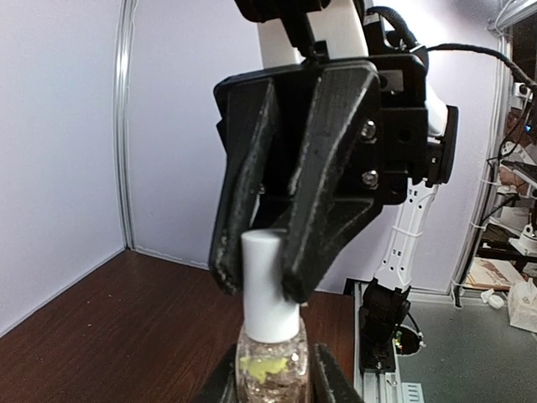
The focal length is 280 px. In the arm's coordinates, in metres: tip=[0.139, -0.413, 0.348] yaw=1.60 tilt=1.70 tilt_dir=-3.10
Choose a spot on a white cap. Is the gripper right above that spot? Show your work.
White cap: at (271, 316)
Going straight down, the gripper lands at: (278, 356)
Error right in the image ~ -0.003 m
Error up in the image ~ -0.014 m, after correcting for the viewing angle (in raw pixels, the point is above the landing spot)
Image right, in the arm's axes = (cos(yaw), sin(yaw)) = (cos(1.60), sin(1.60)) = (-0.029, 1.000)
Image up, in the arm's axes = (-sin(yaw), cos(yaw)) = (-1.000, -0.029)
Move = error right * image right + error up * image up = -0.003 * (-0.029, 1.000) + (-0.014) * (-1.000, -0.029) = (0.014, -0.003) m
New position = tip + move = (0.139, -0.413) + (0.014, -0.003) = (0.153, -0.416) m
Length of the move = sqrt(0.014**2 + (-0.003)**2) = 0.014 m
Lined up (within 0.02 m)? 0.014 < 0.02, so yes
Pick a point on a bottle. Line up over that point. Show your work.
Bottle: at (271, 363)
Going straight down, the gripper lands at: (278, 356)
Error right in the image ~ -0.003 m
Error up in the image ~ -0.020 m
Image right, in the arm's axes = (cos(yaw), sin(yaw)) = (cos(1.60), sin(1.60)) = (-0.029, 1.000)
Image up, in the arm's axes = (-sin(yaw), cos(yaw)) = (-1.000, -0.029)
Move = error right * image right + error up * image up = -0.003 * (-0.029, 1.000) + (-0.020) * (-1.000, -0.029) = (0.020, -0.002) m
New position = tip + move = (0.139, -0.413) + (0.020, -0.002) = (0.159, -0.415) m
Length of the move = sqrt(0.020**2 + (-0.002)**2) = 0.02010 m
Lined up before moving (within 0.02 m)? 0.02010 >= 0.02, so no
